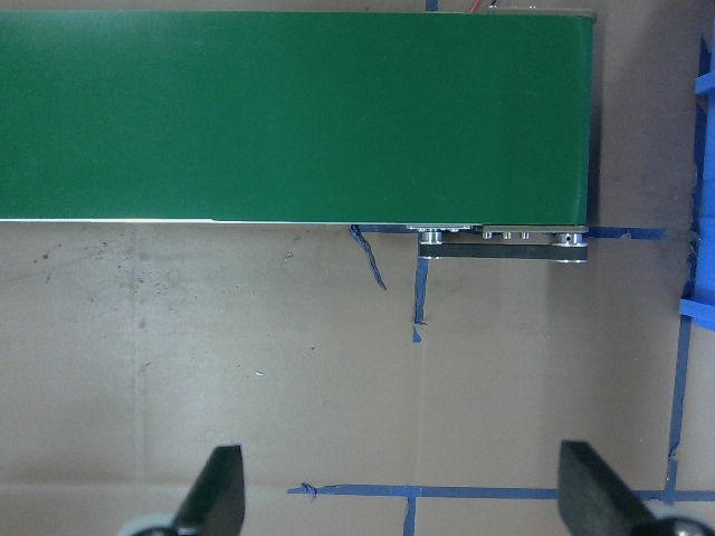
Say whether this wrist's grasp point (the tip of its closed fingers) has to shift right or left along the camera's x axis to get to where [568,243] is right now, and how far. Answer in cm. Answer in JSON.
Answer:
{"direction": "right", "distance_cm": 14.2}

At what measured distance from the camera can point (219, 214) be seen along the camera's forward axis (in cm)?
38.2

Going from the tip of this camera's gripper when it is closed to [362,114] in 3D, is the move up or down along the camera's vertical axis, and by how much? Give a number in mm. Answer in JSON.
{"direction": "up", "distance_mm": 170}

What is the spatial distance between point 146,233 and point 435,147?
0.850 feet

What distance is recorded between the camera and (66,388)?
0.465 meters

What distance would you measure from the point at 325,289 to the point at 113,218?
178 mm

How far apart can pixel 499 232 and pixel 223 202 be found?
0.673ft

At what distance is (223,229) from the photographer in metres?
0.454

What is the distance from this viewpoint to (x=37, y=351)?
46.2 centimetres

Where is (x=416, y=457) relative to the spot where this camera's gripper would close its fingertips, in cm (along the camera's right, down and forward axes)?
(3.9, 11.4, 31.2)

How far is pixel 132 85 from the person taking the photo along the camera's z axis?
14.80 inches

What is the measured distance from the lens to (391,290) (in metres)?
0.460

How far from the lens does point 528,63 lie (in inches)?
14.78

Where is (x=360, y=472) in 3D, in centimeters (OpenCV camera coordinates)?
(0.0, 18.7, 47.3)

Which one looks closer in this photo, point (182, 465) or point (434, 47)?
point (434, 47)

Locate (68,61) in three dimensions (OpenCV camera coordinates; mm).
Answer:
(-211, -149, 374)

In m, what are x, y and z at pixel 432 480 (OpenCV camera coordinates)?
(0.067, 0.194, 0.474)

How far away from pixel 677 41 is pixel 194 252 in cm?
45.5

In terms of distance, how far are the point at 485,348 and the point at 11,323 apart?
0.422 metres

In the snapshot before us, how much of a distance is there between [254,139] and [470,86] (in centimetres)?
16.2

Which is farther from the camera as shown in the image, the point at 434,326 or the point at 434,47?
the point at 434,326

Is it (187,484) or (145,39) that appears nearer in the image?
(145,39)

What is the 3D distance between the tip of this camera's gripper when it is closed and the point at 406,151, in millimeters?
264

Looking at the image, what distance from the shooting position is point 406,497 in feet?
1.560

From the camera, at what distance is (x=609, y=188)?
0.453 meters
